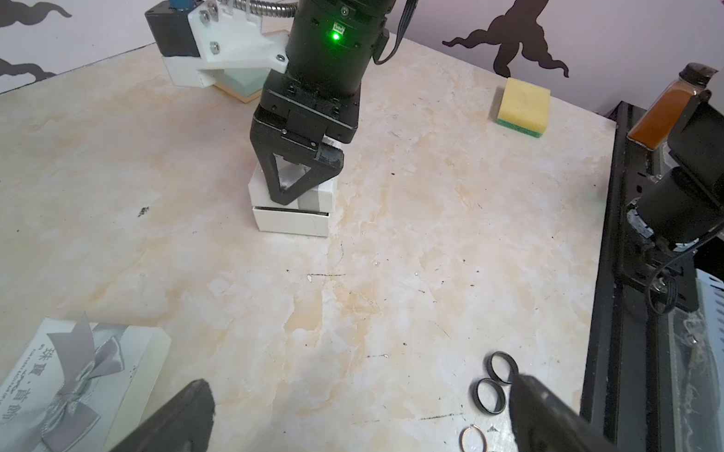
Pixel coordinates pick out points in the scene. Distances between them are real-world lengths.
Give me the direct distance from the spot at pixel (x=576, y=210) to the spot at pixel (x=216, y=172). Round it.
43 centimetres
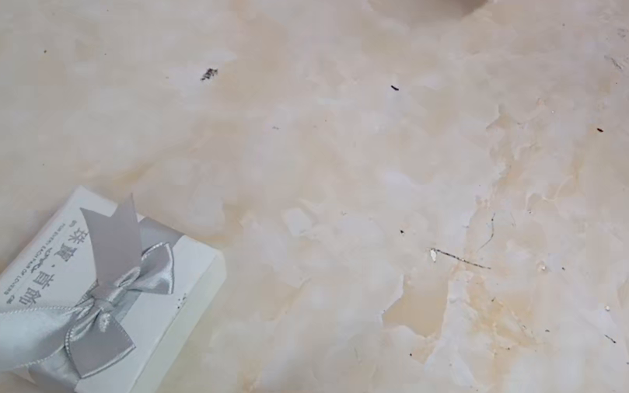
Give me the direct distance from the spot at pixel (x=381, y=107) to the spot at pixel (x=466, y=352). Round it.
16 centimetres
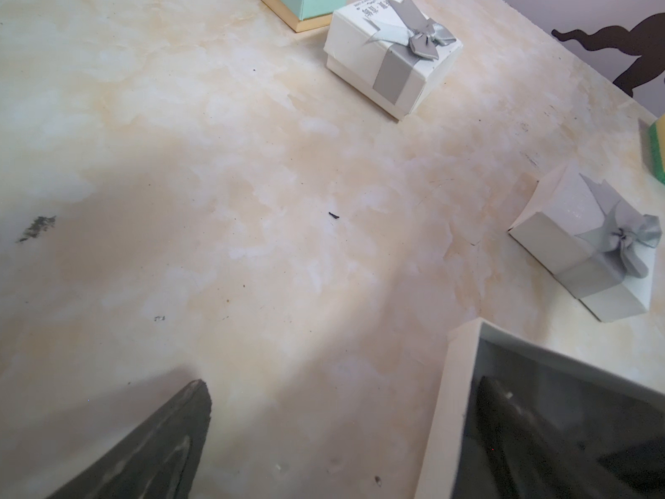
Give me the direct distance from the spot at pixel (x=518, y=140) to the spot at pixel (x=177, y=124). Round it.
27 centimetres
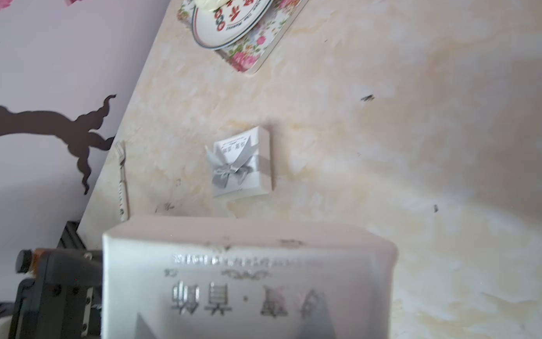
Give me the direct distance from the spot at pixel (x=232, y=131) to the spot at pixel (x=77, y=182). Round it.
49 centimetres
